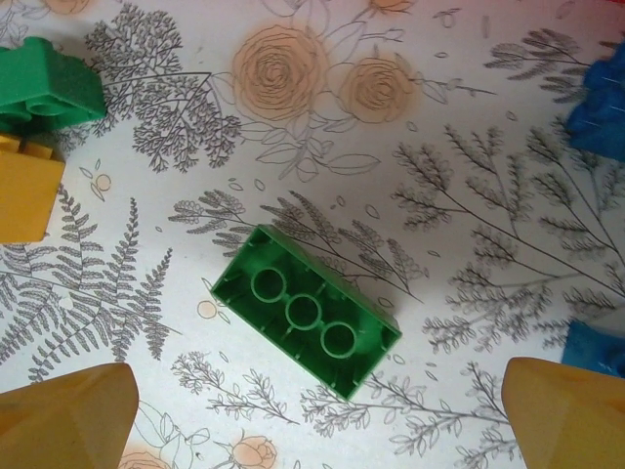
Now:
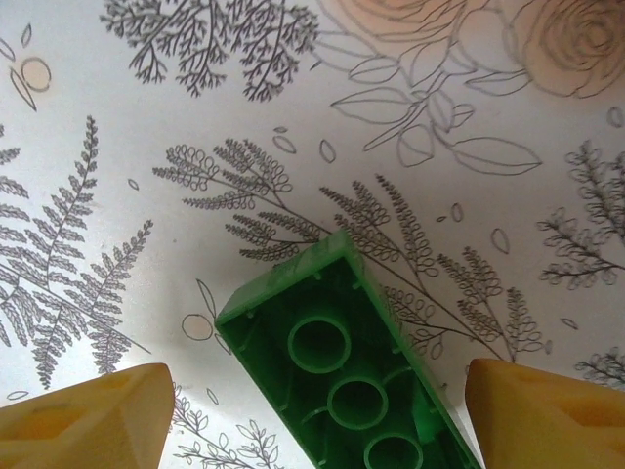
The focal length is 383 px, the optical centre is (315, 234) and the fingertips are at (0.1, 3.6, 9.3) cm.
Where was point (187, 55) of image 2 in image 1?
[177, 153]
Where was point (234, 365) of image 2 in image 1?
[234, 332]
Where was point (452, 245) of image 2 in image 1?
[344, 221]
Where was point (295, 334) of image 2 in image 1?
[254, 282]
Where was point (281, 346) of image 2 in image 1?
[250, 293]
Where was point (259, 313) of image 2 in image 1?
[233, 279]
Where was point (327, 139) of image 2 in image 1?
[258, 178]
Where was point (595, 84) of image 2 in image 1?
[393, 113]
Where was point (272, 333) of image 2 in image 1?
[244, 288]
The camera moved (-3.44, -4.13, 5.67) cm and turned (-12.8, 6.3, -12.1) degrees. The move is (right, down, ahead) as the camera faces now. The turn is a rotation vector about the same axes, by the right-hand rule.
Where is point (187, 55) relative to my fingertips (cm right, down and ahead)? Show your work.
Same point in image 1: (177, 153)
Lens distortion: small
With the camera's turn undone = (177, 153) rotated by (12.8, -6.3, 12.1) degrees = (146, 15)
Parallax in x = 146 - 187 = -41 px
Pixels from centre = 146 - 315 = -169 px
Depth = (focal length * move right - pixels from centre * move ahead) / parallax = (383 * (-3.44) - (-169) * 5.67) / (-41) = (-1317.52 - (-958.23)) / (-41) = -359.29 / (-41) = 8.8 cm
Right of the camera = (x - centre x) * depth / focal length = (187 - 315) * 8.8 / 383 = -2.9 cm
Down from the camera = (y - centre y) * depth / focal length = (55 - 234) * 8.8 / 383 = -4.1 cm
Offset = (right, down, depth) - fingertips = (-2.9, -4.1, 8.8) - (0.1, 3.6, 9.3) = (-3.0, -7.7, -0.5) cm
If I closed now, would that point be between the fingertips? no
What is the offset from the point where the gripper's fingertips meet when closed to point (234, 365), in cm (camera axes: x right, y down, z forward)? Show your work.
Same point in image 1: (234, 332)
Lens distortion: small
With the camera's turn undone = (234, 332) rotated by (12.8, -6.3, 12.1) degrees = (182, 223)
Parallax in y = 223 - 365 = -142 px
Pixels from centre = 223 - 234 = -11 px
Depth = (focal length * move down - pixels from centre * move ahead) / parallax = (383 * (-4.13) - (-11) * 5.67) / (-142) = (-1581.79 - (-62.37)) / (-142) = -1519.42 / (-142) = 10.7 cm
Right of the camera = (x - centre x) * depth / focal length = (234 - 315) * 10.7 / 383 = -2.3 cm
Down from the camera = (y - centre y) * depth / focal length = (365 - 234) * 10.7 / 383 = 3.7 cm
Offset = (right, down, depth) - fingertips = (-2.3, 3.7, 10.7) - (0.1, 3.6, 9.3) = (-2.4, 0.1, 1.4) cm
If I closed now, would that point be between the fingertips? maybe
